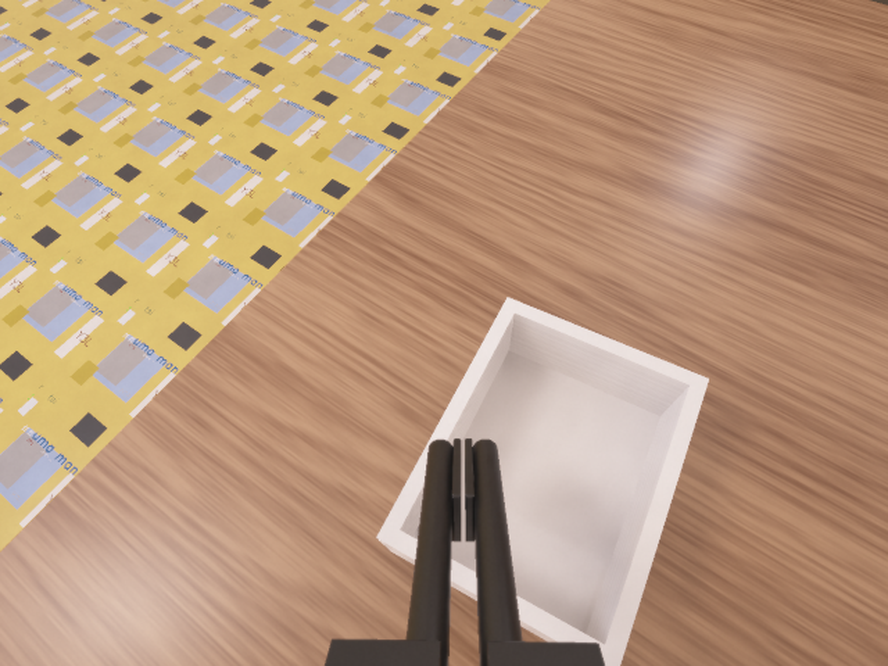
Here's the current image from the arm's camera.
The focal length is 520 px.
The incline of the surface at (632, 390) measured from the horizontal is 90 degrees.
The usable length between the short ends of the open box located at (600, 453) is 93 mm.
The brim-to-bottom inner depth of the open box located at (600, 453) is 33 mm.
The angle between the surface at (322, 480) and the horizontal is 0 degrees.
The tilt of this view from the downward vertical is 29 degrees.
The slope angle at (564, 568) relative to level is 0 degrees.
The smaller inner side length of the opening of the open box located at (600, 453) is 70 mm.
